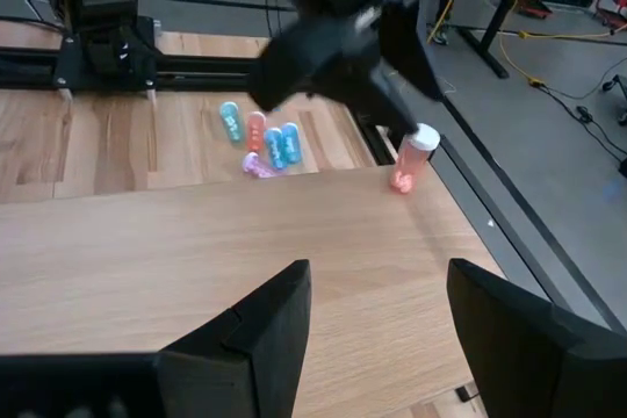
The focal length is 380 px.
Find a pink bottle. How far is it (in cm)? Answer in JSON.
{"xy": [420, 143], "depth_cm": 29.7}
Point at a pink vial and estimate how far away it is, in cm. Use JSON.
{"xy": [256, 166], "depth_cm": 50.2}
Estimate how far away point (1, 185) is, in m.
0.408
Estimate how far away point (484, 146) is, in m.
2.164
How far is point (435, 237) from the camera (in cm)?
31.5
